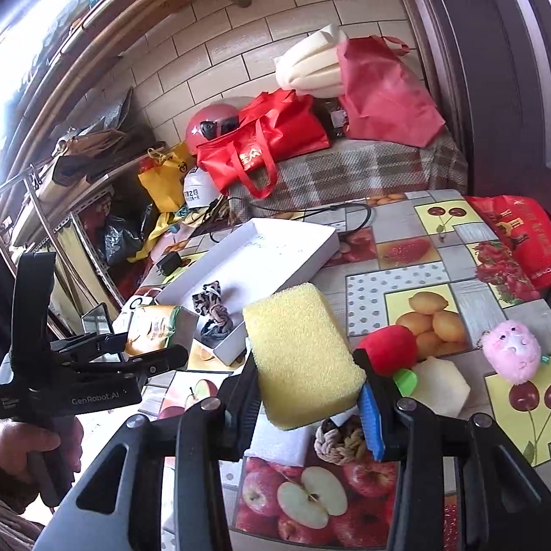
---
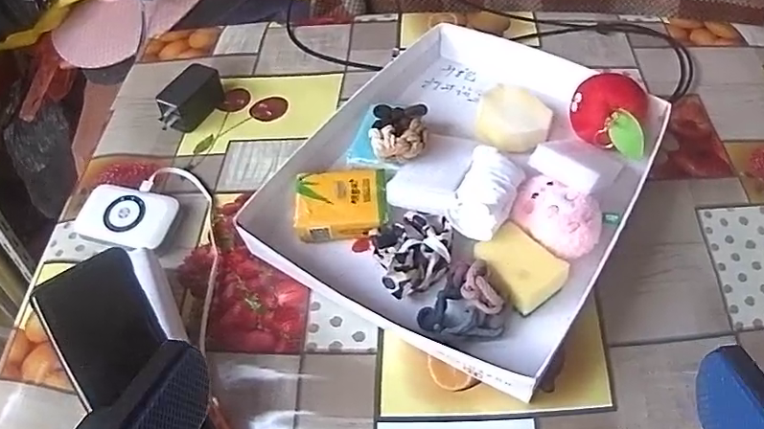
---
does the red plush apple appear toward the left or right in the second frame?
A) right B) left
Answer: A
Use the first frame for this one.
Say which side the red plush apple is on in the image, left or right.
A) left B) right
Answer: B
